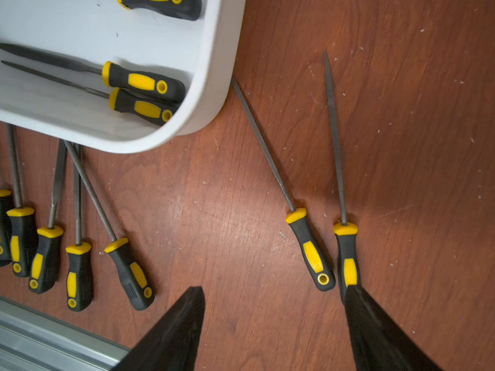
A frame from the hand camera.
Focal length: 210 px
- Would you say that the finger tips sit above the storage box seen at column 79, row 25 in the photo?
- No.
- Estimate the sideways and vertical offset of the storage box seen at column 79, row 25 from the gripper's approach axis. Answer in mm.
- It's 151 millimeters left and 114 millimeters up.
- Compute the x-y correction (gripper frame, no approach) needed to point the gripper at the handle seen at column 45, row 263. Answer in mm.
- You'd move 212 millimeters left and 61 millimeters down.
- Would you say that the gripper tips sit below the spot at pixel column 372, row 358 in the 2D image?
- No.
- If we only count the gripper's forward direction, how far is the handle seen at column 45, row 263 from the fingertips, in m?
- The handle seen at column 45, row 263 is 0.076 meters ahead.
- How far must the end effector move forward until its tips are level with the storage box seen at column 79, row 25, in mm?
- Approx. 127 millimeters.
